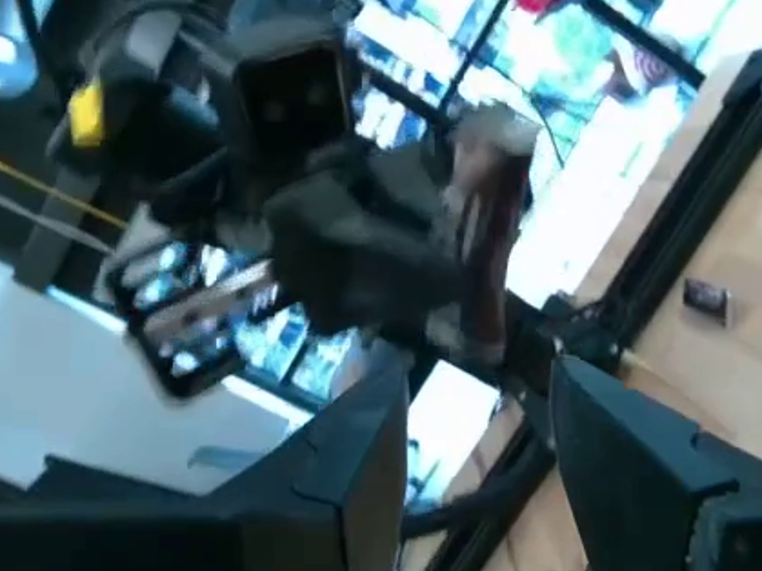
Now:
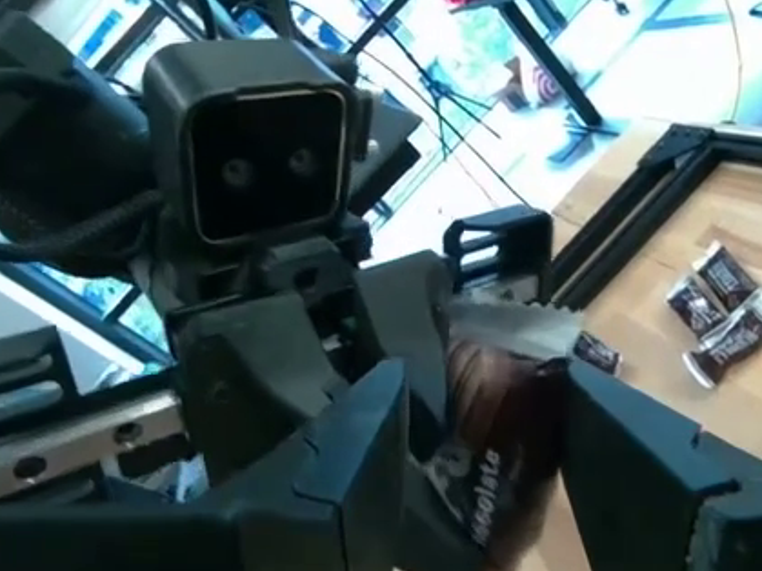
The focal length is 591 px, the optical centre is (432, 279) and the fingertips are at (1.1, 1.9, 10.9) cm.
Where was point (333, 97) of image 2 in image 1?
[329, 49]
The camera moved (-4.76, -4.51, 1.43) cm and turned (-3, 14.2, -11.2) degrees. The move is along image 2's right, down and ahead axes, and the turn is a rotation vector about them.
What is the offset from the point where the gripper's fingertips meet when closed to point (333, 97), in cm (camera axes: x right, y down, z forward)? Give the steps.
In image 1: (329, 49)
Lens distortion: small
Corrected for the turn = (329, 49) rotated by (3, -14.2, 11.2) degrees = (221, -37)
Disparity in y = -37 − 97 = -134 px
Pixels from centre = -37 − 279 = -316 px
Depth = (focal length × move down − pixels from centre × move ahead) / disparity = (591 × (-4.51) − (-316) × 1.43) / (-134) = (-2665.41 − (-451.88)) / (-134) = -2213.53 / (-134) = 16.5 cm
Right of the camera = (x − centre x) × depth / focal length = (333 − 432) × 16.5 / 591 = -2.8 cm
Down from the camera = (y − centre y) × depth / focal length = (97 − 279) × 16.5 / 591 = -5.1 cm
From the fingertips = (right, down, depth) − fingertips = (-2.8, -5.1, 16.5) − (1.1, 1.9, 10.9) = (-3.9, -7.0, 5.6) cm
Would closing now pinch that exact spot? no
